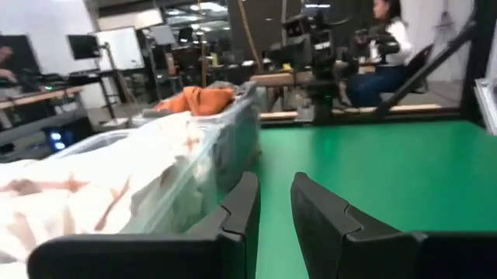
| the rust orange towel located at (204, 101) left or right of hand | left |
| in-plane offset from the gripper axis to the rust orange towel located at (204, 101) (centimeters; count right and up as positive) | (-10.2, -3.8) |
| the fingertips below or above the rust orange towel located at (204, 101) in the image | below |
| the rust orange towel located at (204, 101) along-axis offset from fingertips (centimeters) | 39.5 |
